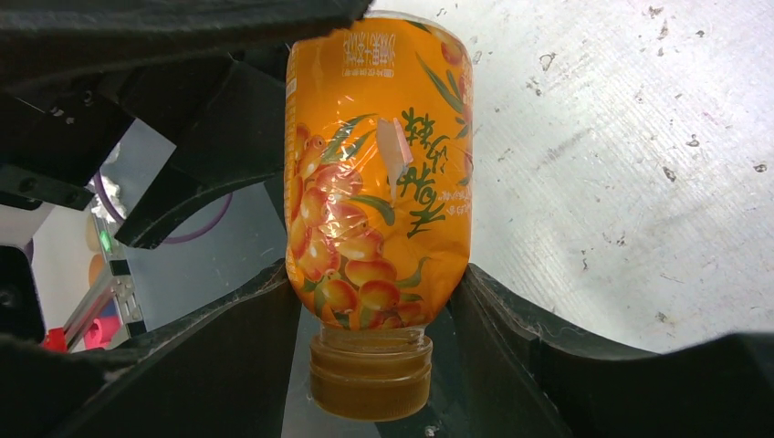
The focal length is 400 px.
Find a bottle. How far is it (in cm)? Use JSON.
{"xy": [379, 182], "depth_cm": 10.3}
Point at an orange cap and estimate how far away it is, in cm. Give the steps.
Position in the image: (370, 374)
Opposite edges: (311, 378), (429, 378)
Size in pixels = 429 − 311 = 118 px
True size ≈ 3.4 cm
Distance = focal length × true size / size in pixels = 400 × 3.4 / 118 = 11.5 cm
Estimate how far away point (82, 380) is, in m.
0.042
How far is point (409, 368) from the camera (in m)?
0.109
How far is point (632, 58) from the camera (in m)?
0.276
